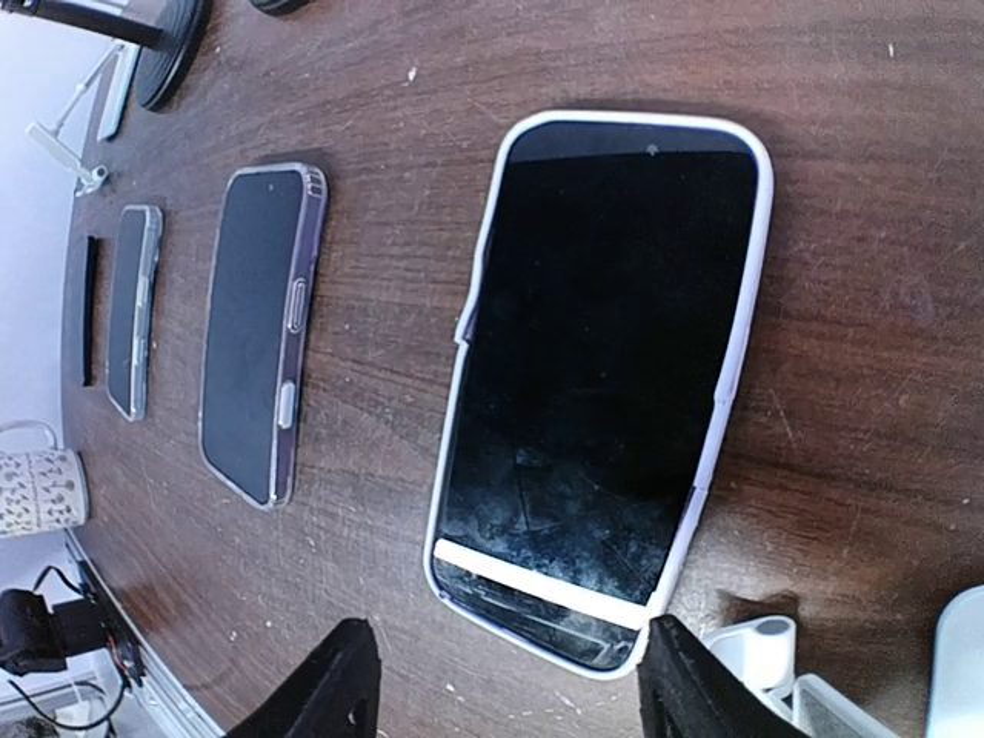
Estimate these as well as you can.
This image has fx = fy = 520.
**To tow the black stand located at [172, 42] closer to the centre of the photo, which side of it should the rope be tied to, left or right?
(A) left
(B) right**
(B)

**Sideways bump of the black phone located at [142, 222] with the gripper: leading edge is left or right, camera view?
(A) right
(B) left**
(B)

**A hand reaching in from which edge of the photo is less likely to knock the black stand located at [172, 42], right or left?
(A) left
(B) right**
(B)

**From which side should air be blown at the black phone located at [142, 222] to move it away from the photo's middle, right or left?
(A) left
(B) right**
(B)

